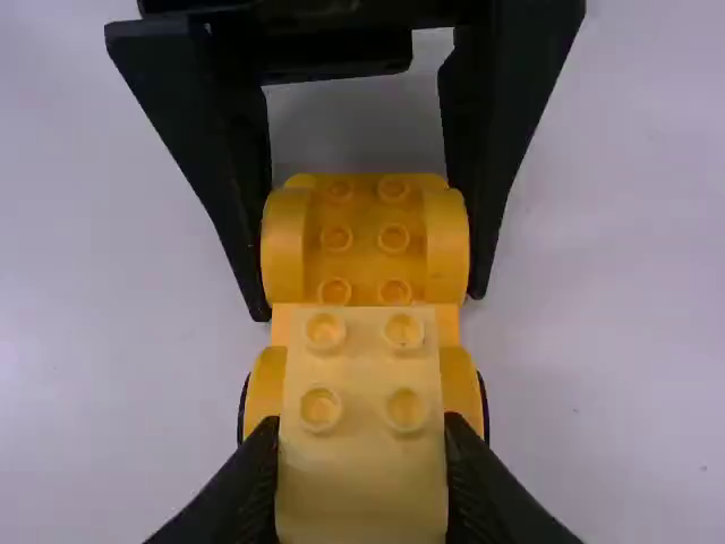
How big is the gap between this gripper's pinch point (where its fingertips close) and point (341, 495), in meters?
0.02

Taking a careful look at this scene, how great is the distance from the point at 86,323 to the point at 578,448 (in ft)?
0.52

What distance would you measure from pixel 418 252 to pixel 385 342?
0.04 metres

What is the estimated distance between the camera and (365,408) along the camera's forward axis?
86mm

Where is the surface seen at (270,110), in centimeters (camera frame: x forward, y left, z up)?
(17.3, 3.7, 6.5)

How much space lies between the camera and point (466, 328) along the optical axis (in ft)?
0.46

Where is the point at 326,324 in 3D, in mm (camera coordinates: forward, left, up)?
(96, 8, -10)

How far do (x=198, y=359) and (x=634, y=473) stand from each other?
0.435 ft

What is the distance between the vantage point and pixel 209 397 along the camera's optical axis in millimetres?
135

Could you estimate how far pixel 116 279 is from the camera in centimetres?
15.0

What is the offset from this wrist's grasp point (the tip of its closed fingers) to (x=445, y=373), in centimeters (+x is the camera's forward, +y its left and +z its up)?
(0.9, -1.8, 1.2)

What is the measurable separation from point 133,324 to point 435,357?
0.10 m

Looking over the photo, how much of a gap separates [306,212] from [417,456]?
0.221ft

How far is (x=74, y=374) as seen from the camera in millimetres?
139

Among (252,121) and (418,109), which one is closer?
(252,121)

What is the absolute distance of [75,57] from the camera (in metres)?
0.19

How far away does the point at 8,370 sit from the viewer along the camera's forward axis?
14.0 cm

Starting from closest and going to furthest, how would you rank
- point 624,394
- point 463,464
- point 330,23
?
1. point 463,464
2. point 330,23
3. point 624,394

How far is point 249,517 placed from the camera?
0.06m

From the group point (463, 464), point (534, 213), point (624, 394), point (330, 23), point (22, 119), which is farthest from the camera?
point (22, 119)

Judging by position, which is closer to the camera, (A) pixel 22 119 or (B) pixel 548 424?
(B) pixel 548 424

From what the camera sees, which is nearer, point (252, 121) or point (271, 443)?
point (271, 443)

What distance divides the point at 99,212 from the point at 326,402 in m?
0.12

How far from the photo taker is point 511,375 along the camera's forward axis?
13.5 centimetres

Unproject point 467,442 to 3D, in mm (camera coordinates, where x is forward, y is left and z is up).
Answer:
(77, -18, -29)

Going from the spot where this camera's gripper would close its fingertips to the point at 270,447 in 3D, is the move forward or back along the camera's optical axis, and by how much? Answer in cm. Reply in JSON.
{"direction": "back", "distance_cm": 1.8}

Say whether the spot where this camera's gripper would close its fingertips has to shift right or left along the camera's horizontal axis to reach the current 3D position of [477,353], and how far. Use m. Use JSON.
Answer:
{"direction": "right", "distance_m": 0.034}
